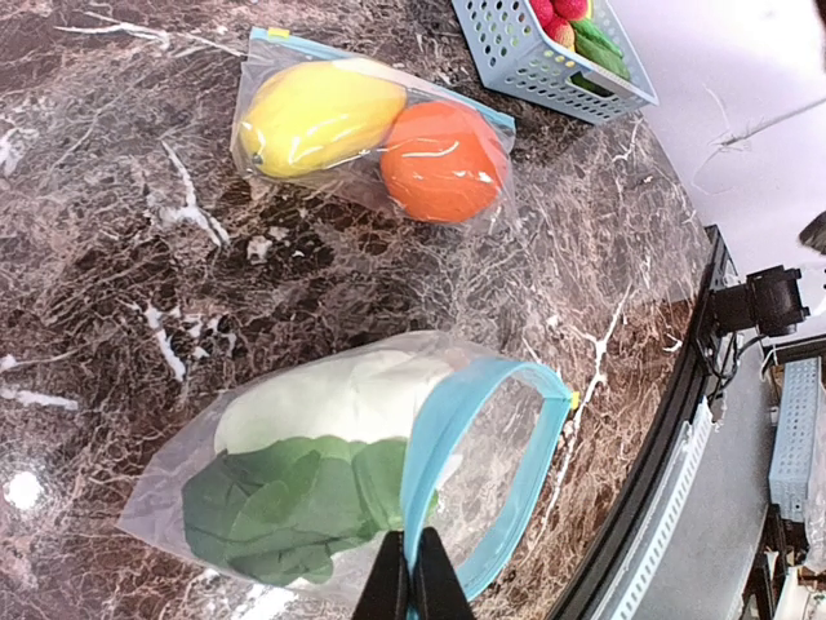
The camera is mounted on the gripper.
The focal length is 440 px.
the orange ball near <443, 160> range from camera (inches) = 8.8
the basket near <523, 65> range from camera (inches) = 12.5
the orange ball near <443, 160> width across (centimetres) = 6.9
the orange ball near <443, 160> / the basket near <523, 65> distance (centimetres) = 17.4
